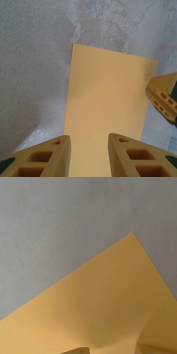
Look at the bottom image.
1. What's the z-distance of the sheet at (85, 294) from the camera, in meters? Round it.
0.09 meters.
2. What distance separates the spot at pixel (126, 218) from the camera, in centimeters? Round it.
7 centimeters.
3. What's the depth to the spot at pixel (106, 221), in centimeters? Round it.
8 centimeters.
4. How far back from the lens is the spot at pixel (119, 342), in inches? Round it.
4 inches.
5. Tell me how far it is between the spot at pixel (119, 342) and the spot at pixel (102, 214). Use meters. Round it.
0.05 meters.
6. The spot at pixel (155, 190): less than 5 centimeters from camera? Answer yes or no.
No.
